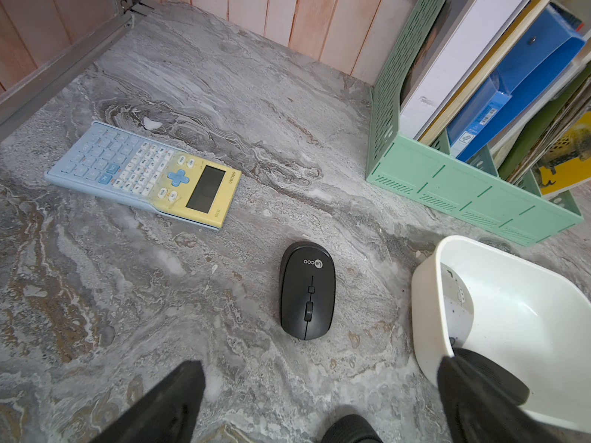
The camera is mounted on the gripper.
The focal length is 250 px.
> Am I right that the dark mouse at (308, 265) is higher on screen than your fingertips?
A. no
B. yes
B. yes
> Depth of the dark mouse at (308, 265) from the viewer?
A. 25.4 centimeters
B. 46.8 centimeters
A. 25.4 centimeters
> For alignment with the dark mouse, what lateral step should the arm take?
1.2 centimeters to the left
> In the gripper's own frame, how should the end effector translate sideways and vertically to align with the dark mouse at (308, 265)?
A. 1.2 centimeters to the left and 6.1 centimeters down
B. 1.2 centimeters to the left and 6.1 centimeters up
A. 1.2 centimeters to the left and 6.1 centimeters down
